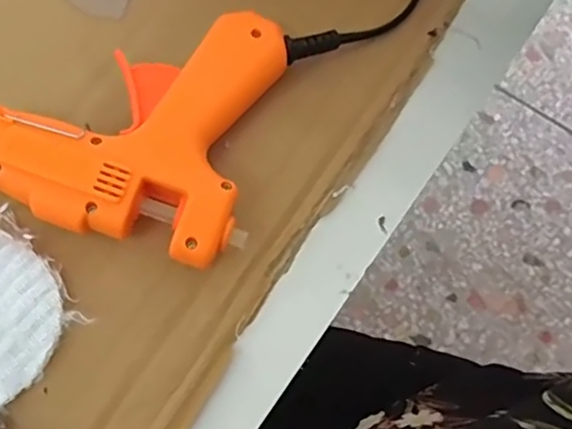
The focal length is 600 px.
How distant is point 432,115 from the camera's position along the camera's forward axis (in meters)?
0.306

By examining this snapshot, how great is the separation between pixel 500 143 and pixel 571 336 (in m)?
0.385

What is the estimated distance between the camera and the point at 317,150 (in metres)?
0.279

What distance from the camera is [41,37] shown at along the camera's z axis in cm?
27.8

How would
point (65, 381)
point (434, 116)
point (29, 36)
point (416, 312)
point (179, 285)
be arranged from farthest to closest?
point (416, 312), point (434, 116), point (29, 36), point (179, 285), point (65, 381)

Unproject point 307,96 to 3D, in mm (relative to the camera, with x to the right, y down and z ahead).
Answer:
(8, -52, 281)

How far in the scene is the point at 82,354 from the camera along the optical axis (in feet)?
0.752

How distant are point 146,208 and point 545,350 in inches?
41.15

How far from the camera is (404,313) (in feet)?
3.617

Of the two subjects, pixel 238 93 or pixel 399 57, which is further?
pixel 399 57

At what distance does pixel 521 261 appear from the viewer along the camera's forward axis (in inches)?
46.19

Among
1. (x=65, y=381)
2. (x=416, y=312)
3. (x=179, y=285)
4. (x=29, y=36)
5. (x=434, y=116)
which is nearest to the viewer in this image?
(x=65, y=381)

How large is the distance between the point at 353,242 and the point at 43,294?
0.135m

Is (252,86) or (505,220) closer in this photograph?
(252,86)

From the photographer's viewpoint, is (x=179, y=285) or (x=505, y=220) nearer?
(x=179, y=285)

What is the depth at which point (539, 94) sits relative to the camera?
4.364ft

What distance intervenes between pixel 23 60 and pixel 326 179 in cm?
14.9

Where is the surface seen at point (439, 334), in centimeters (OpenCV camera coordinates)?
(26.8, 21.6, 110.3)

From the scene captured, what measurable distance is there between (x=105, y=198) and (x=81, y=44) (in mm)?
92

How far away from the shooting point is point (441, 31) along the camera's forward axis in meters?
0.317

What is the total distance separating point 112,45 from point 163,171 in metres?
0.083

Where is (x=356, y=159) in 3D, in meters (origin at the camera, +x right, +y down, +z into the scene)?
(0.030, -0.024, 0.285)

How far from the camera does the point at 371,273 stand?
110.9cm
